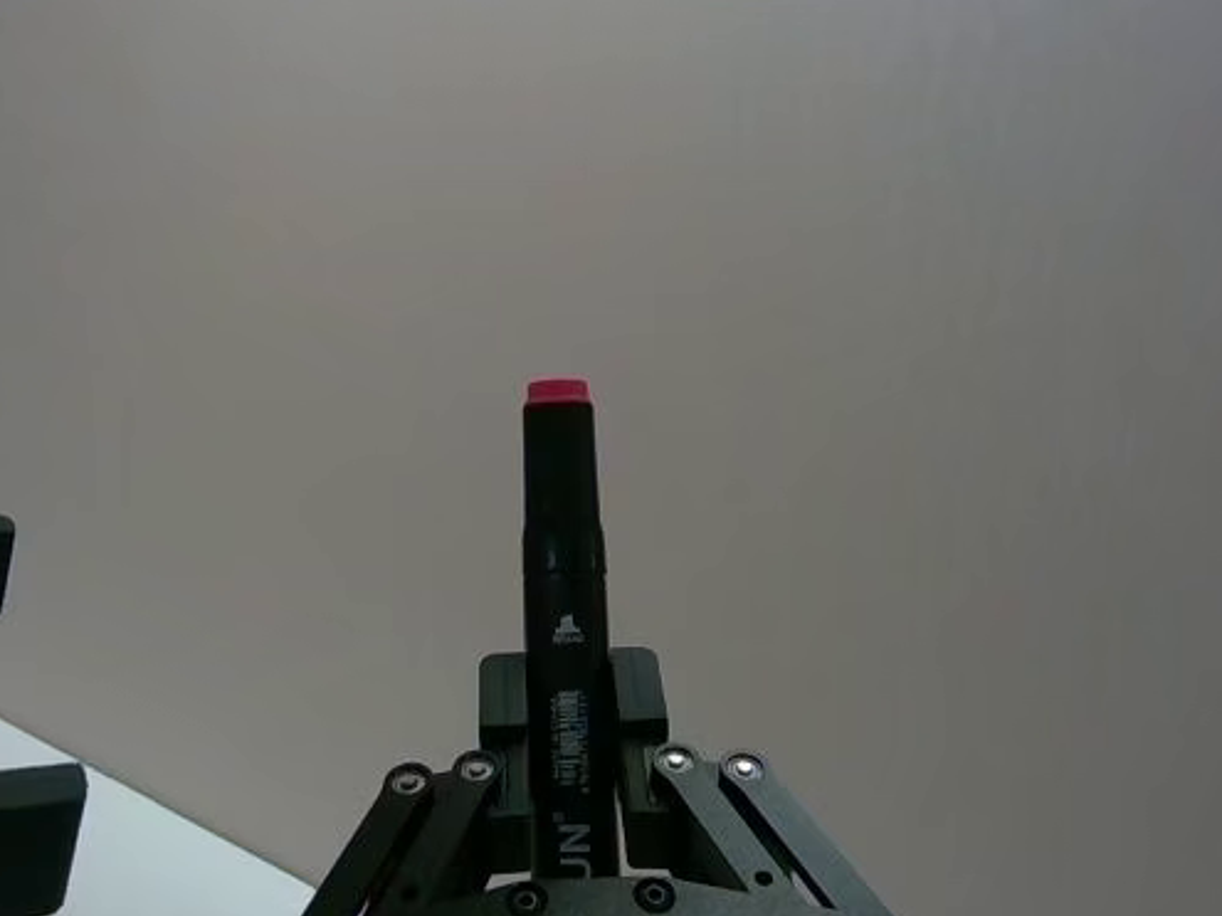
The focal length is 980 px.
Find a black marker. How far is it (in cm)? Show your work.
Location: (564, 541)
Endpoints: (527, 629), (606, 627)
Apparent size = √((606 − 527)² + (629 − 627)²) = 79 px
Real size ≈ 1.2 cm
Distance = focal length × real size ÷ apparent size = 980 × 1.2 ÷ 79 = 14.9 cm
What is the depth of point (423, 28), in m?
0.50
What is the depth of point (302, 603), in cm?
50.2
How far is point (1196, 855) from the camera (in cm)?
33.3
